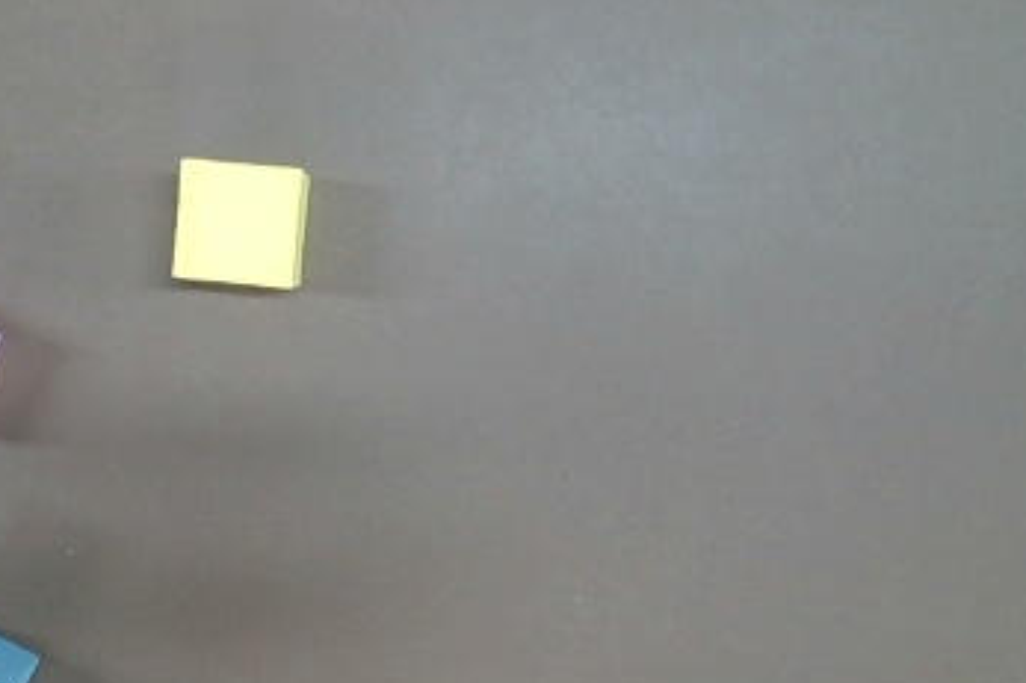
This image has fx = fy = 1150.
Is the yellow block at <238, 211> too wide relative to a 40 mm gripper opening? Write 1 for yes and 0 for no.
1
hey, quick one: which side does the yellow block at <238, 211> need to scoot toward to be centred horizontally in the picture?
Right
